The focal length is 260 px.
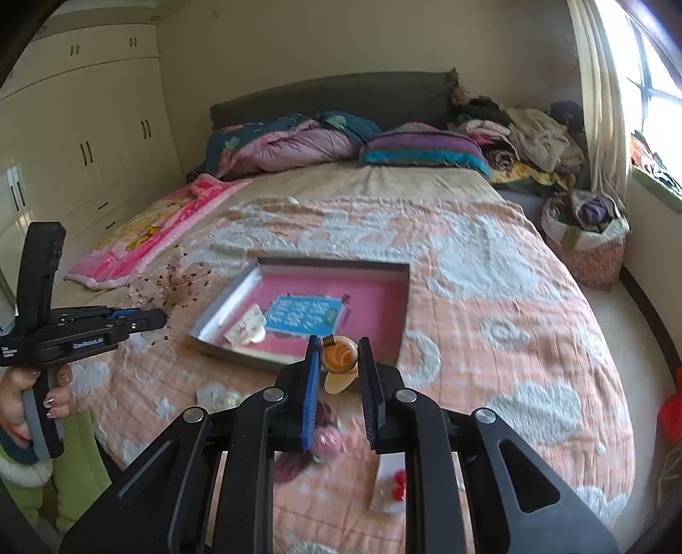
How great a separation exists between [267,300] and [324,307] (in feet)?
0.37

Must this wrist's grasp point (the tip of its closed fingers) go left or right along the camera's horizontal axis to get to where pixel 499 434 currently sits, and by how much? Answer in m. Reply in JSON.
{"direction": "right", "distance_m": 0.042}

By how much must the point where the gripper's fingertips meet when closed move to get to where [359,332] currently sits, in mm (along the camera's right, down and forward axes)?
(28, 37, 235)

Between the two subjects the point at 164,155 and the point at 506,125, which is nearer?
the point at 506,125

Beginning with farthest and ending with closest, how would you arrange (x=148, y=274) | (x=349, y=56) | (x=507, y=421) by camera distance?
(x=349, y=56), (x=148, y=274), (x=507, y=421)

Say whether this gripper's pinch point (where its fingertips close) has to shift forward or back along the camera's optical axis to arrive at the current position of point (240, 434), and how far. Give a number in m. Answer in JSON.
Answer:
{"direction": "back", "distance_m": 0.072}

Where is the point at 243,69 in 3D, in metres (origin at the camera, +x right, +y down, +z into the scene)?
(-0.909, -1.995, 1.753)

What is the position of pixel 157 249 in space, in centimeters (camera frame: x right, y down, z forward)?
(-61.2, -10.1, 72.2)

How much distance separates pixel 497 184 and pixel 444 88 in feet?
3.05

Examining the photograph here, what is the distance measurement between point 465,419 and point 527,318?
1.197ft

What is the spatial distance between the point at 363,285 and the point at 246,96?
243.6 centimetres

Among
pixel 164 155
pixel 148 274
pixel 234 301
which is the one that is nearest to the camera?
pixel 234 301

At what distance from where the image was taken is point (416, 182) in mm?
915

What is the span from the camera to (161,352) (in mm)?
364

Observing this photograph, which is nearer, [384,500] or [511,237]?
[384,500]

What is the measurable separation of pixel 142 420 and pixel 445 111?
7.425 ft

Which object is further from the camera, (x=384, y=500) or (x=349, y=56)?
(x=349, y=56)

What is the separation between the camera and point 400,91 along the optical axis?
1.58m

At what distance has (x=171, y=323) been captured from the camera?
0.43 m

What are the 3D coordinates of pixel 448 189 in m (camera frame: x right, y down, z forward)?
(0.387, -0.321, 0.831)

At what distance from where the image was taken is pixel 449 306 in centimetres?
38.4

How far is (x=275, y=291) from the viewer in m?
0.47

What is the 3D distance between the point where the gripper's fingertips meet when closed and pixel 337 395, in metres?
0.19

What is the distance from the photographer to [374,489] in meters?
0.20

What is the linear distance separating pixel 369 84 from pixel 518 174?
1.29 metres

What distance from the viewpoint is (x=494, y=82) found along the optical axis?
4.463 feet

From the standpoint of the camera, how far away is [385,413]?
0.07 meters
